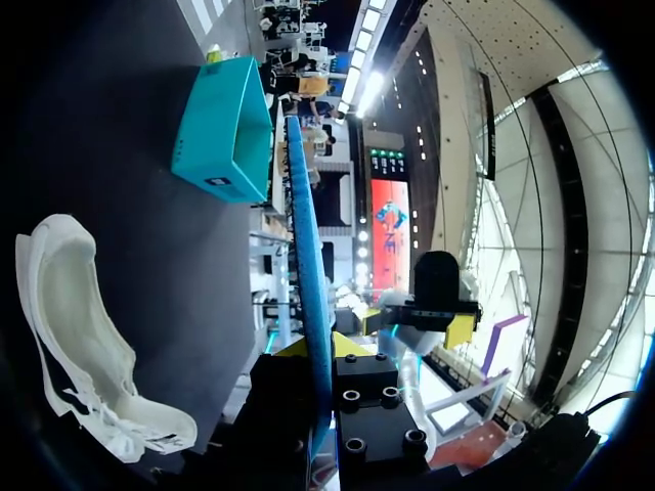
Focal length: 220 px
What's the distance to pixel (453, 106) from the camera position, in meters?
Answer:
~4.393m
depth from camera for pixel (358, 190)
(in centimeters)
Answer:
~681.5cm
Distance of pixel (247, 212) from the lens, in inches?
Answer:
~36.8in
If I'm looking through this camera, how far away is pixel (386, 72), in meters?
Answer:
~4.826m
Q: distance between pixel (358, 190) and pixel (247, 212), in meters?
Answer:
~6.309m
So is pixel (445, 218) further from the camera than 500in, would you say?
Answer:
no
